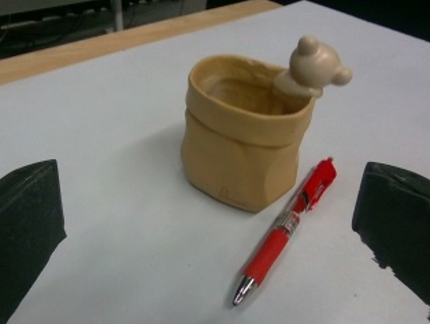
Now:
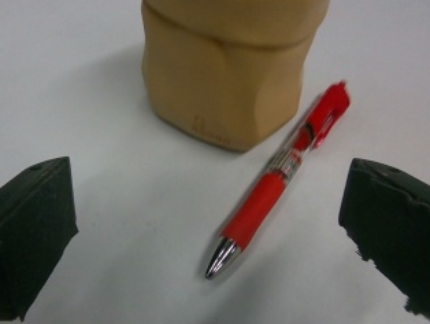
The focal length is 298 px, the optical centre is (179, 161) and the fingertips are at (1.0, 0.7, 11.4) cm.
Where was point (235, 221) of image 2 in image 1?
[252, 264]
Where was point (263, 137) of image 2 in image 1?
[270, 203]
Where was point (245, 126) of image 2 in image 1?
[258, 195]
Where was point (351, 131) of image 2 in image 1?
[337, 197]
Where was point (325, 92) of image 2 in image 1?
[317, 166]
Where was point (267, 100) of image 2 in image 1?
[272, 178]
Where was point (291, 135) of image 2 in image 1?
[291, 200]
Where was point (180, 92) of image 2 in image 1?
[210, 170]
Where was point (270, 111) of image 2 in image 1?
[275, 186]
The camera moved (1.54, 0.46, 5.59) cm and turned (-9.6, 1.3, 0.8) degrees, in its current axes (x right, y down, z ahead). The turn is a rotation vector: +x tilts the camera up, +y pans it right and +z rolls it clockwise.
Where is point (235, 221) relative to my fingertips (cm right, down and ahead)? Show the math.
Same point in image 1: (252, 264)
Lens distortion: small, but the point shifts too little to triangulate reliably
Depth ≈ 12.1 cm
Right of the camera = (x − centre x) × depth / focal length = (235 − 179) × 12.1 / 298 = 2.3 cm
Down from the camera = (y − centre y) × depth / focal length = (221 − 161) × 12.1 / 298 = 2.4 cm
From the fingertips = (right, down, depth) − fingertips = (2.3, 2.4, 12.1) − (1.0, 0.7, 11.4) = (1.3, 1.7, 0.7) cm
Would the fingertips close on that exact spot? no
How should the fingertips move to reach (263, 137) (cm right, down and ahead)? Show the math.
Same point in image 1: (270, 203)
Lens distortion: small
With the camera's turn undone = (270, 203) rotated by (9.6, -1.3, -0.8) degrees = (262, 151)
Parallax in y = 151 − 137 = 14 px
Pixels from centre = 151 − 161 = -10 px
Depth = (focal length × move down − pixels from centre × move ahead) / parallax = (298 × 0.46 − (-10) × 5.59) / 14 = (137.08 − (-55.9)) / 14 = 192.98 / 14 = 13.8 cm
Right of the camera = (x − centre x) × depth / focal length = (263 − 179) × 13.8 / 298 = 3.9 cm
Down from the camera = (y − centre y) × depth / focal length = (137 − 161) × 13.8 / 298 = -1.1 cm
From the fingertips = (right, down, depth) − fingertips = (3.9, -1.1, 13.8) − (1.0, 0.7, 11.4) = (2.9, -1.8, 2.4) cm
Would the fingertips close on that exact spot? no
